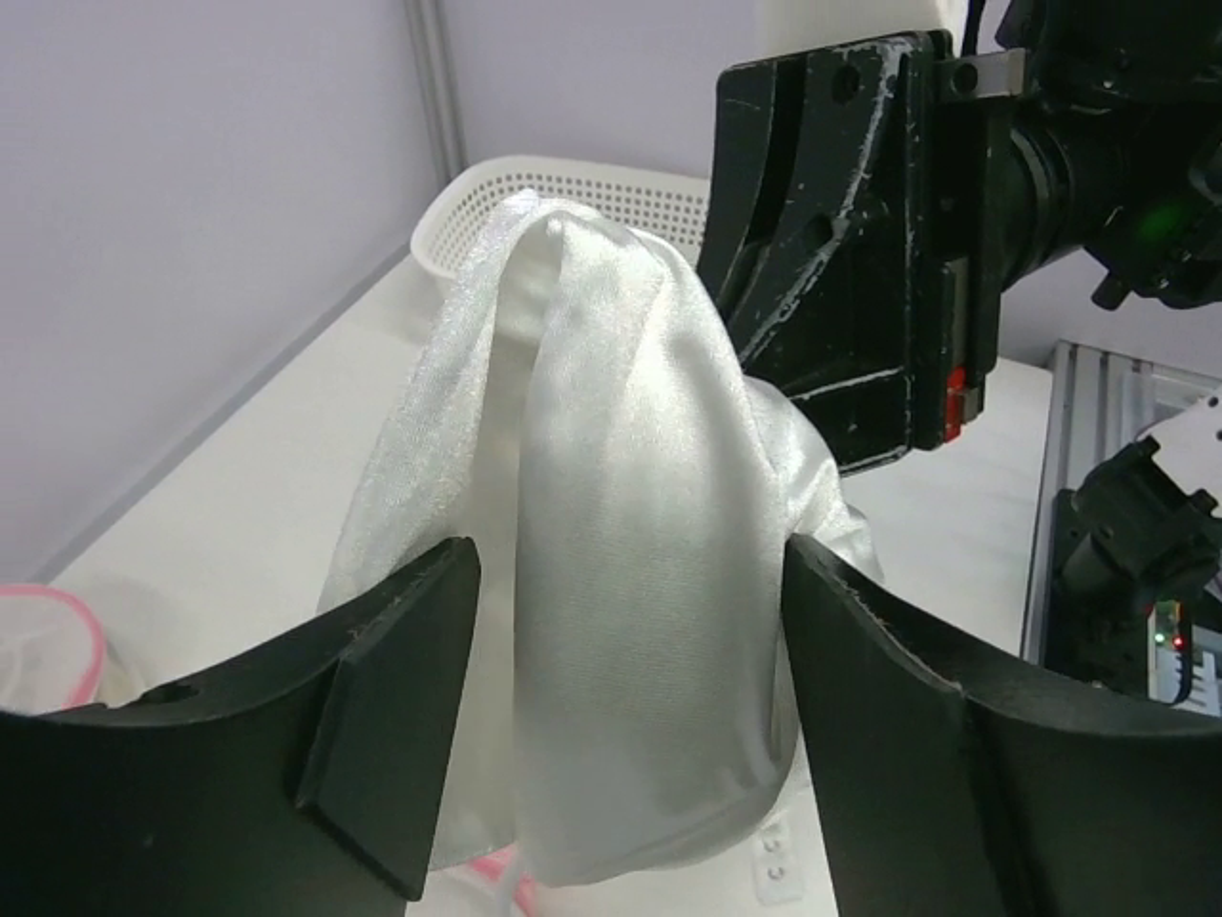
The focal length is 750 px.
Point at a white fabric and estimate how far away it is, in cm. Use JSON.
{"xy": [579, 425], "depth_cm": 13.3}
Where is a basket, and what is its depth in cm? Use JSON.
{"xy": [663, 205], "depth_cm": 83.4}
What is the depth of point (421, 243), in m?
0.73
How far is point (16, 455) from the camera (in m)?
0.55
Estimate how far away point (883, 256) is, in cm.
18.2
